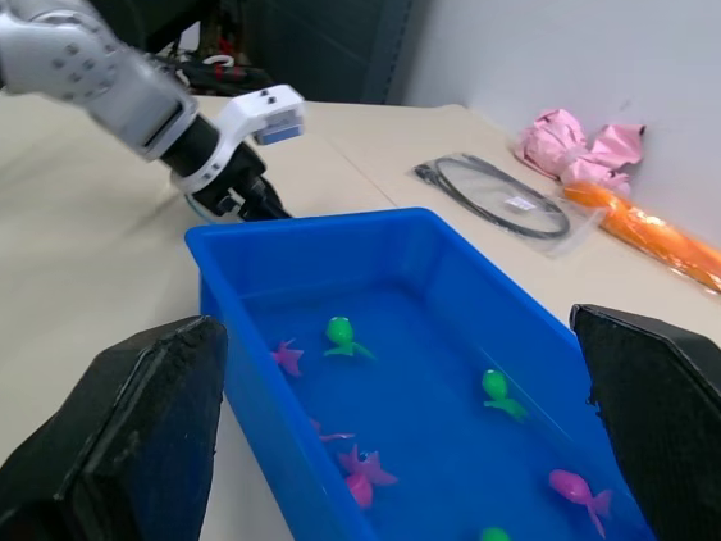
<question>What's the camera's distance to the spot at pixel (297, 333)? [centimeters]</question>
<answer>Depth: 35 cm.</answer>
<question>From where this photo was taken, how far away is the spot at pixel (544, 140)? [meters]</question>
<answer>It's 0.79 m away.</answer>
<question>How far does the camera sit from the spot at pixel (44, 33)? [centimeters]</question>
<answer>Maybe 29 cm.</answer>
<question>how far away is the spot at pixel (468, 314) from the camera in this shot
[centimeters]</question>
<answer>Its depth is about 37 cm.</answer>
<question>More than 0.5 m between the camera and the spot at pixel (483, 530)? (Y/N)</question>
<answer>N</answer>
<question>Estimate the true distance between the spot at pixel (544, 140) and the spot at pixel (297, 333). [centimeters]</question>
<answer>~60 cm</answer>
